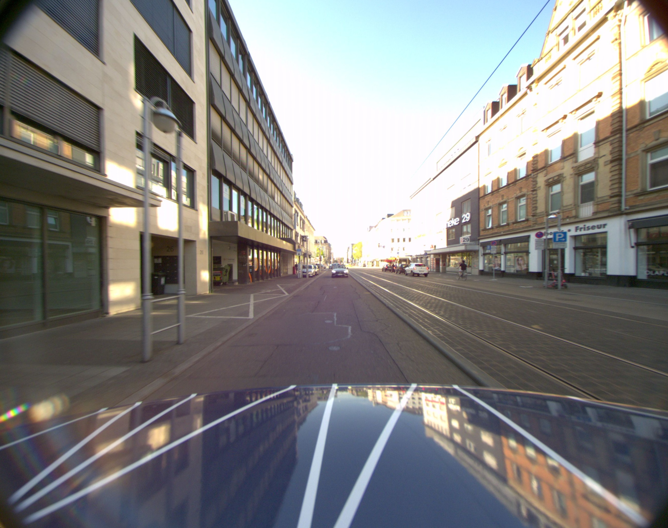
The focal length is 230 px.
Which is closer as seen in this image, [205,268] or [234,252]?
[205,268]

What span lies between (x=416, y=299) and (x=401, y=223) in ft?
235

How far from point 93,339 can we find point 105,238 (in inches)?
119

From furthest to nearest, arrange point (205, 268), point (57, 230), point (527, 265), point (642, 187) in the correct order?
point (527, 265), point (642, 187), point (205, 268), point (57, 230)

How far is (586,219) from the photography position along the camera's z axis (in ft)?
50.2

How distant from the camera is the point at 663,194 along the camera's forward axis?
11848mm

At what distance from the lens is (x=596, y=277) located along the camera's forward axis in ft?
49.0

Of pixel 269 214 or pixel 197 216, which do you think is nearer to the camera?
pixel 197 216

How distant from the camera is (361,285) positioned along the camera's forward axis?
16538mm

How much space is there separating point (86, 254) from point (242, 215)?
11.0 meters

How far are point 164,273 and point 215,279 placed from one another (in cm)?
468

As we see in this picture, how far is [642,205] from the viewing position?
1265 centimetres

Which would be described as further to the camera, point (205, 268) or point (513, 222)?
point (513, 222)

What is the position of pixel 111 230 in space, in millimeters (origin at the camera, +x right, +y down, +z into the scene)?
(-6553, -1073, 6878)

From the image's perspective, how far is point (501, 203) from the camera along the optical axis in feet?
77.9

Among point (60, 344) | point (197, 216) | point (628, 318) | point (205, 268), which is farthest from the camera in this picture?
point (205, 268)

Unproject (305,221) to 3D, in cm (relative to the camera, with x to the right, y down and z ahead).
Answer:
(-603, -905, 4729)

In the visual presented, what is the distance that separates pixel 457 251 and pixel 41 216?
39429 millimetres

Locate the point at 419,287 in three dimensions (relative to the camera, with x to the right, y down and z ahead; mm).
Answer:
(5034, 1235, 14047)

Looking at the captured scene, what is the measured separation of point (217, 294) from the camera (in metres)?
12.7

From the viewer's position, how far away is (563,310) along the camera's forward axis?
7.38m

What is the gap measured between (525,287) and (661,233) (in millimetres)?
7724

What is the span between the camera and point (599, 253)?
627 inches
